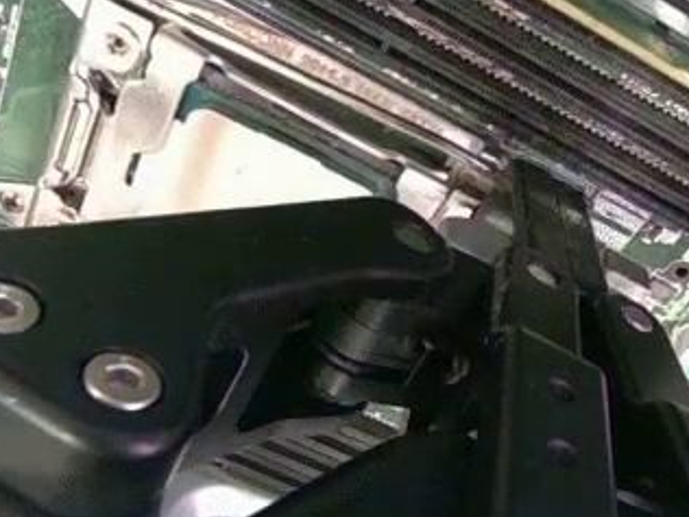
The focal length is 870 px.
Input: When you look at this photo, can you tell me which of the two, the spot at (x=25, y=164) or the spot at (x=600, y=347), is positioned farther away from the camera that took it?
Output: The spot at (x=25, y=164)
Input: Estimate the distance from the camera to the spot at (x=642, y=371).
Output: 0.107 metres
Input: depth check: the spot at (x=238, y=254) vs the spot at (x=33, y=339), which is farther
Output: The spot at (x=238, y=254)
